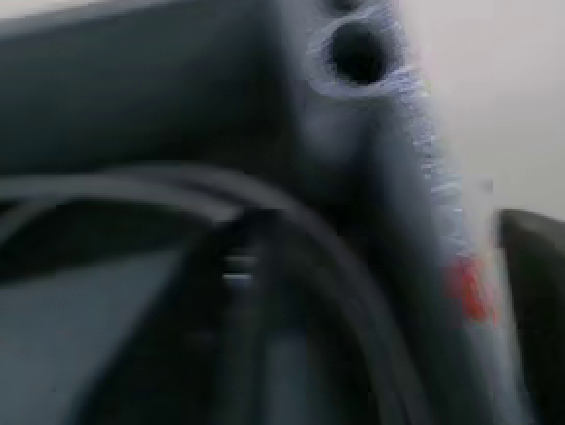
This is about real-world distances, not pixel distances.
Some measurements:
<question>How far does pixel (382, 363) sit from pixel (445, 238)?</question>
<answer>Approximately 2.7 cm.</answer>
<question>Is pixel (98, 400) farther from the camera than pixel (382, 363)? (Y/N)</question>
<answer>N.</answer>
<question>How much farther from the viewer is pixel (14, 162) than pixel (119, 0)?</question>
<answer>Approximately 2.1 cm.</answer>
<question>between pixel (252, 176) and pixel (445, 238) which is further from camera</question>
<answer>Pixel (252, 176).</answer>
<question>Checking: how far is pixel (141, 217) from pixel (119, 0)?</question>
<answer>Approximately 3.5 cm.</answer>
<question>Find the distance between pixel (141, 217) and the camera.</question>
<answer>Approximately 11.1 cm.</answer>
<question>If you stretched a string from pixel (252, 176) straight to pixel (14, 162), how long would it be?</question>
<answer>Approximately 3.3 cm.</answer>
